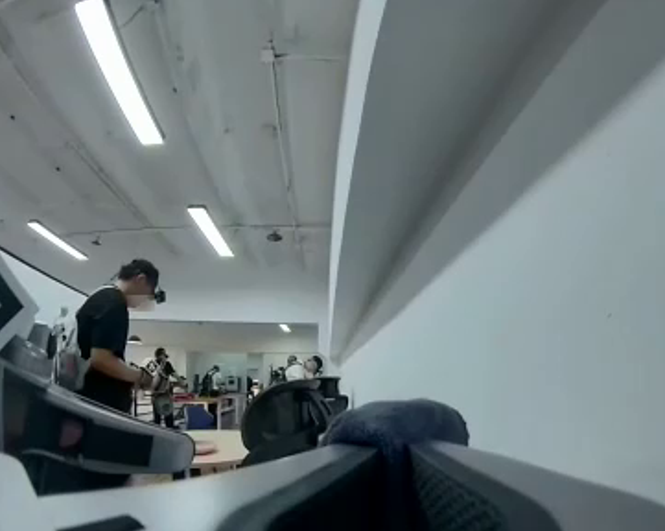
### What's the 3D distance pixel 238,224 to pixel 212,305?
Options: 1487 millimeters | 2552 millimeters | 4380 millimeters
1487 millimeters

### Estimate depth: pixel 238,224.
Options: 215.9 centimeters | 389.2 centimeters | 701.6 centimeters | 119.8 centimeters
389.2 centimeters

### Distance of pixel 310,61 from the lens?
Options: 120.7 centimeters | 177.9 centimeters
177.9 centimeters

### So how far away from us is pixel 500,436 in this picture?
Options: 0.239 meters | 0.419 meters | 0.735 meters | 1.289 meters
0.239 meters

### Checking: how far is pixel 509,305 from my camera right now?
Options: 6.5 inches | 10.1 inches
10.1 inches

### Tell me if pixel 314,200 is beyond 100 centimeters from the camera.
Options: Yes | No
Yes

